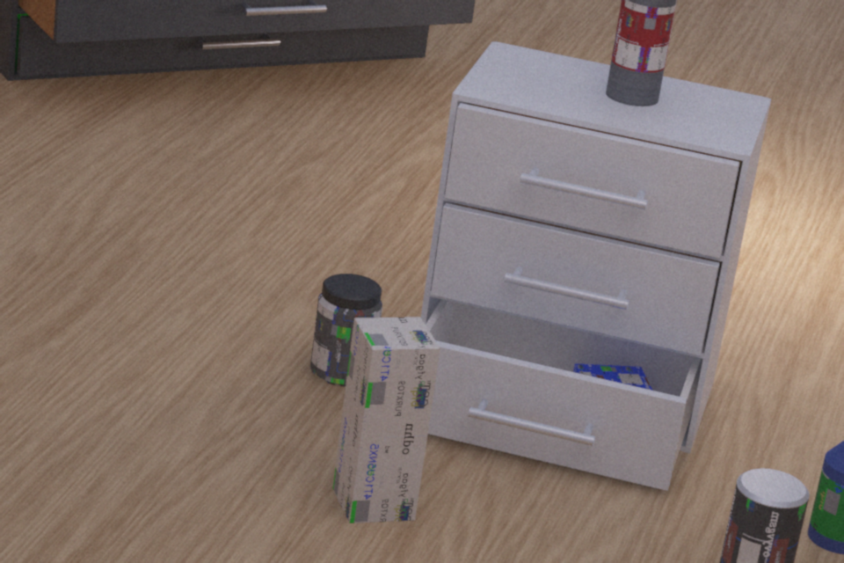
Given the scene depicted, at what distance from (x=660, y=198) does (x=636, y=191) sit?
0.027 meters

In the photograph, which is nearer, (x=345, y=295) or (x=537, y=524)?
(x=537, y=524)

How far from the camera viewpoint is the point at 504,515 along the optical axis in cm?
242.9

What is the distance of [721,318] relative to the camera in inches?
103.08

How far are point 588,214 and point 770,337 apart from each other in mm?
498

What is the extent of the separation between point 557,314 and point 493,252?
0.327ft

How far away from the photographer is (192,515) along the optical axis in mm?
2351

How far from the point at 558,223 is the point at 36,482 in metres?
0.629

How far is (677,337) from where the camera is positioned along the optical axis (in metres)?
2.544

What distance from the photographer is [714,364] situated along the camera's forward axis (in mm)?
2701

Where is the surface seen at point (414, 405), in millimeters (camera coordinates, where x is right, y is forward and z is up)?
(-8, 2334, -126)

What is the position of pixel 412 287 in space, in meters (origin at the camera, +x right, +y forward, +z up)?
(-0.012, 2.914, -0.007)

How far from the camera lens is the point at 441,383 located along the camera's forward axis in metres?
2.525

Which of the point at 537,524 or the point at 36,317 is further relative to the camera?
the point at 36,317

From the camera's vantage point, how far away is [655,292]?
8.302ft

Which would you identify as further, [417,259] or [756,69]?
[756,69]

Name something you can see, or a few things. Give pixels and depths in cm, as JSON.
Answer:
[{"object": "jar", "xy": [338, 321], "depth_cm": 260.7}]

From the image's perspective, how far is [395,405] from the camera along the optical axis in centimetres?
232.7
